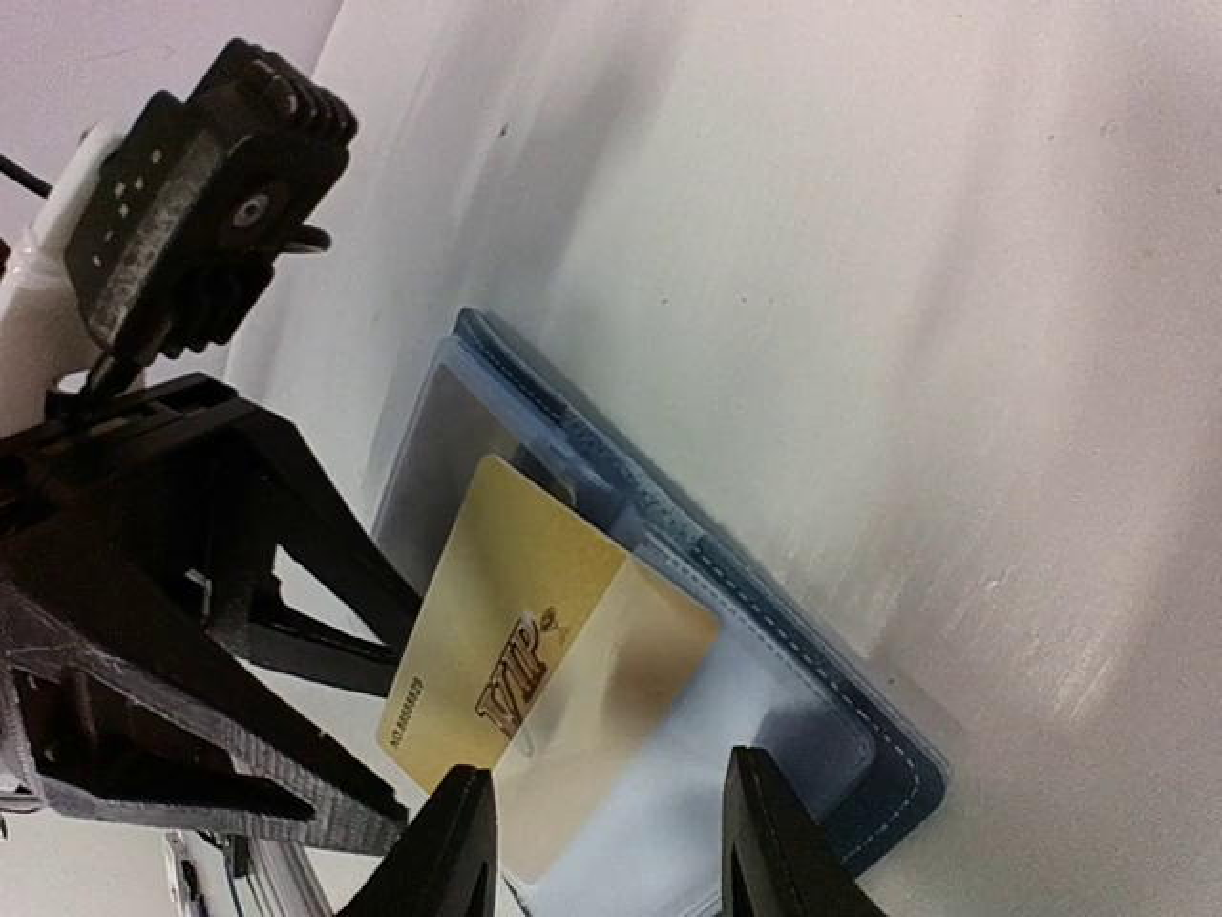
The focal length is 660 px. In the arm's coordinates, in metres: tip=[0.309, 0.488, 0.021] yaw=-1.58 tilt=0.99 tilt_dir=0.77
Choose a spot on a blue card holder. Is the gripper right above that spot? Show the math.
Blue card holder: at (860, 765)
Going straight down, the gripper lands at: (667, 770)
Offset right in the picture ~ 0.035 m
Offset up in the picture ~ 0.004 m
Picture right, in the arm's axes = (cos(yaw), sin(yaw)) = (cos(-1.58), sin(-1.58)) = (-0.009, -1.000)
Picture up, in the arm's axes = (-sin(yaw), cos(yaw)) = (1.000, -0.009)
Move = offset right * picture right + offset up * picture up = 0.035 * (-0.009, -1.000) + 0.004 * (1.000, -0.009) = (0.004, -0.035) m
New position = tip + move = (0.309, 0.488) + (0.004, -0.035) = (0.313, 0.453) m
Distance to move = sqrt(0.004**2 + (-0.035)**2) = 0.035 m
Lined up (within 0.02 m)? 0.035 >= 0.02, so no
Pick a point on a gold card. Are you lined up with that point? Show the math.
Gold card: at (527, 574)
Going straight down, the gripper lands at: (667, 770)
Offset right in the picture ~ -0.024 m
Offset up in the picture ~ 0.035 m
Picture right, in the arm's axes = (cos(yaw), sin(yaw)) = (cos(-1.58), sin(-1.58)) = (-0.009, -1.000)
Picture up, in the arm's axes = (-sin(yaw), cos(yaw)) = (1.000, -0.009)
Move = offset right * picture right + offset up * picture up = -0.024 * (-0.009, -1.000) + 0.035 * (1.000, -0.009) = (0.035, 0.024) m
New position = tip + move = (0.309, 0.488) + (0.035, 0.024) = (0.344, 0.512) m
Distance to move = sqrt(0.035**2 + 0.024**2) = 0.042 m
Lined up (within 0.02 m)? 0.042 >= 0.02, so no
